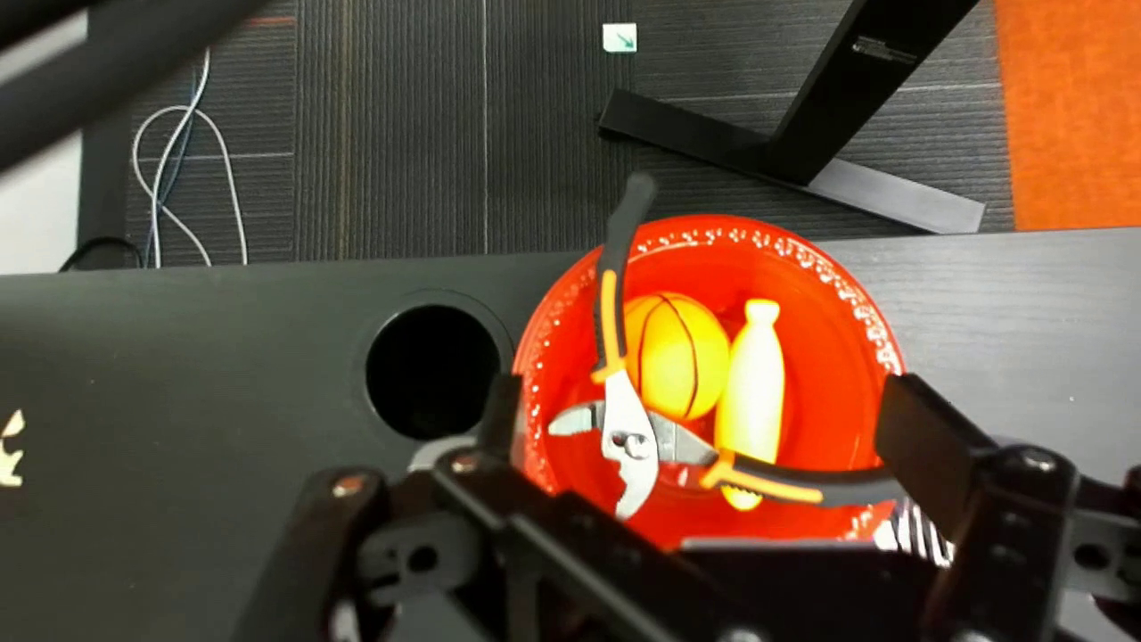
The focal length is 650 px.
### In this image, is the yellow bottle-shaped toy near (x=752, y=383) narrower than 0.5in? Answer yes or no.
No.

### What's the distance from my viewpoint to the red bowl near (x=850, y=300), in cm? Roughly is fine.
About 29cm.

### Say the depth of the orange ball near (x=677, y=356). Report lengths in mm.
About 281mm.

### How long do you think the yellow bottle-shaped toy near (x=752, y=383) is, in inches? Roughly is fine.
About 3in.

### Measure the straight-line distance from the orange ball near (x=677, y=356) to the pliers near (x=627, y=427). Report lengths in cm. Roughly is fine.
About 4cm.

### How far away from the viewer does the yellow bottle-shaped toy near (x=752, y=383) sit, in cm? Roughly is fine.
About 29cm.

